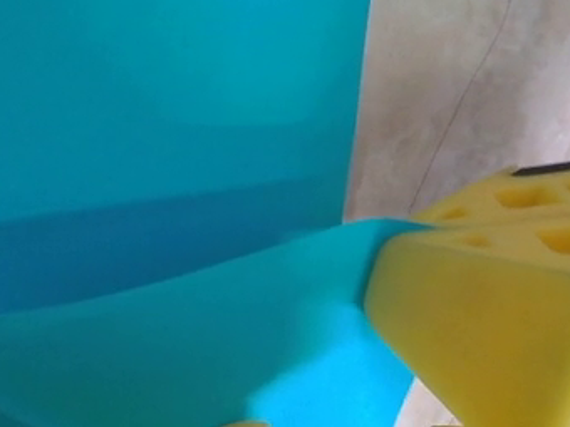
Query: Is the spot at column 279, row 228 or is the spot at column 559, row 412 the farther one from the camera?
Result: The spot at column 279, row 228
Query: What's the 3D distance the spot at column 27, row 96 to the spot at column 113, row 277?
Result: 2.8 cm
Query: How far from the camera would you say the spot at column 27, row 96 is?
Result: 7.4 cm
